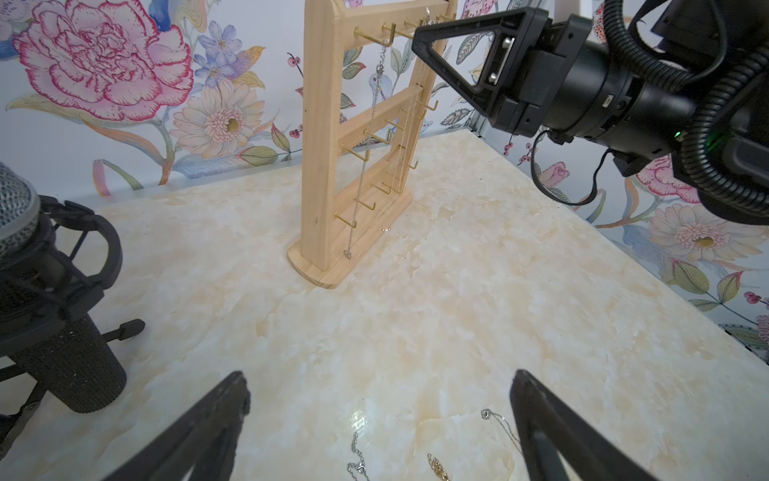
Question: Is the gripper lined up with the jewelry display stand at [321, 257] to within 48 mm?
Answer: No

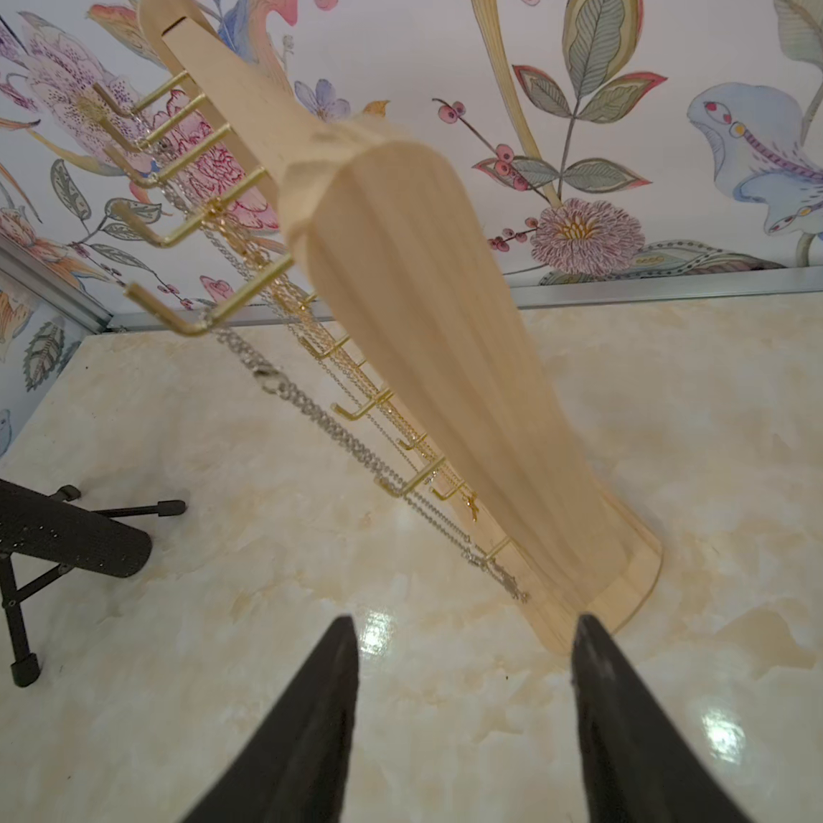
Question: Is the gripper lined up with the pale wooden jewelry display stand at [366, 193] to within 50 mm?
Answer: No

